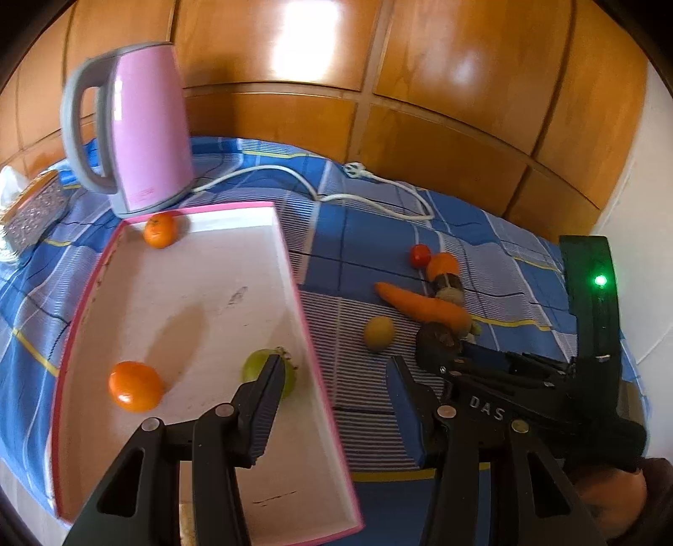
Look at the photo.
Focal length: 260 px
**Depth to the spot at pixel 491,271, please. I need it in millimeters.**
312 mm

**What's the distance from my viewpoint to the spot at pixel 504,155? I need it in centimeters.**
39.0 cm

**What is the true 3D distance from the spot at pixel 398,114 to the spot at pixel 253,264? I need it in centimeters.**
37.0 cm

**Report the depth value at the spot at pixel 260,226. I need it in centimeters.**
26.7 cm

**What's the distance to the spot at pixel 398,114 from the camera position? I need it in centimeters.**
36.8 cm

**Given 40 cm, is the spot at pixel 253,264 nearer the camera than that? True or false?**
true

